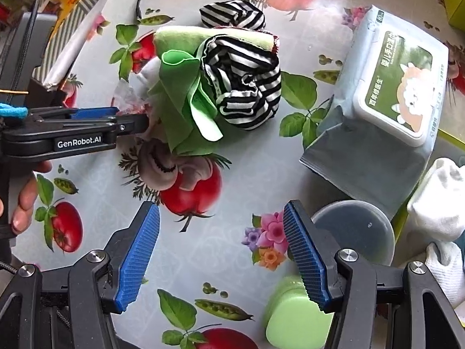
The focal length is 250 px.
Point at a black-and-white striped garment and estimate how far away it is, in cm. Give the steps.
Position in the image: (244, 75)
Endpoints: (230, 36), (262, 123)
Size in pixels = sqrt((262 - 230)^2 + (123 - 36)^2) = 93 px
Physical size: about 8.0 cm
Depth = focal length * physical size / size in pixels = 250 * 8.0 / 93 = 21.5 cm
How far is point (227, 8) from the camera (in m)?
0.244
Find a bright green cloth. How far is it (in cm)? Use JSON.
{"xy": [187, 112], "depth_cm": 21.5}
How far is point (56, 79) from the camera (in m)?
0.360
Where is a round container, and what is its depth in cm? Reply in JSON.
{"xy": [360, 227], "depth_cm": 14.2}
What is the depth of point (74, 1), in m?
0.403
